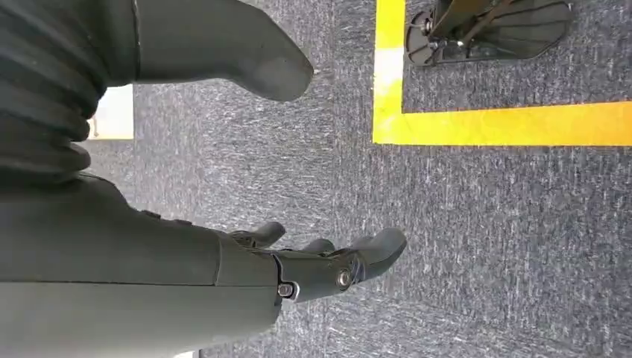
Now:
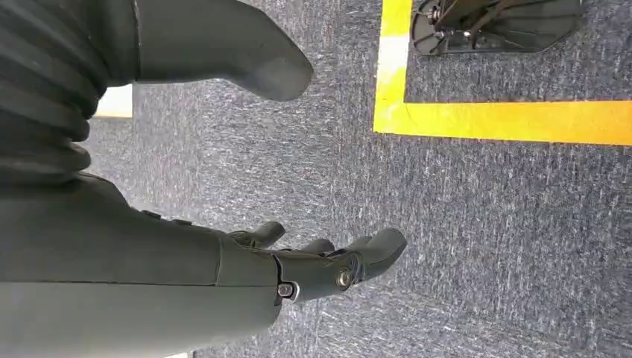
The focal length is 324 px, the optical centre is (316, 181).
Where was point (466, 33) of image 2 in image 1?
[460, 43]
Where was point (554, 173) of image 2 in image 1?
[556, 176]
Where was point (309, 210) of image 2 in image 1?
[312, 224]
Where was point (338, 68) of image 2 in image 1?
[335, 82]
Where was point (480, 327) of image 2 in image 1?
[491, 336]
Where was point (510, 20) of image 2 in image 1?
[502, 28]
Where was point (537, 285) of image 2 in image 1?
[547, 291]
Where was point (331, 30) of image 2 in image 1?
[326, 45]
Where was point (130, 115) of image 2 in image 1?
[131, 137]
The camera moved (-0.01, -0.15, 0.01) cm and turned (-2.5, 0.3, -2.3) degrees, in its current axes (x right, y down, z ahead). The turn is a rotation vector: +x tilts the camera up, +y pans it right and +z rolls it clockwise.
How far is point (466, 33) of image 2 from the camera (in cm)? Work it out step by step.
In image 1: (460, 43)
Lens distortion: small
Without the rotation = (460, 43) rotated by (2.5, -0.3, 2.3) degrees = (467, 32)
Parallax in x = 467 − 466 = 1 px, too small to triangulate
Estimated depth ≈ 48.8 cm
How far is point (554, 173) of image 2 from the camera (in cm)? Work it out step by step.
In image 1: (556, 176)
Lens distortion: small
Without the rotation = (556, 176) rotated by (2.5, -0.3, 2.3) degrees = (554, 171)
Parallax in y = 171 − 173 = -2 px, too small to triangulate
Estimated depth ≈ 48.7 cm
